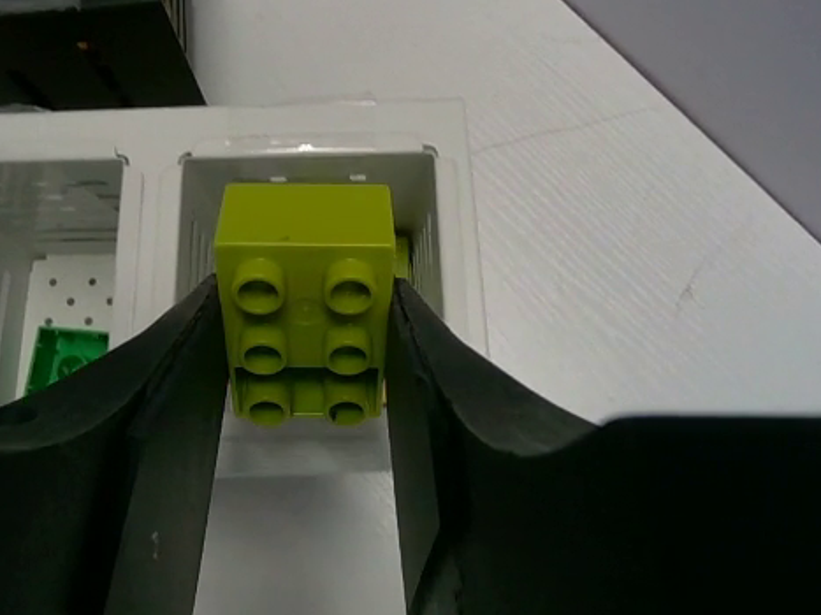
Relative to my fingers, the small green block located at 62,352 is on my left.
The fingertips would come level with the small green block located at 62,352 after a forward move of 2 inches.
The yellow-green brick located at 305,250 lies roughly 1 inch from the fingertips.
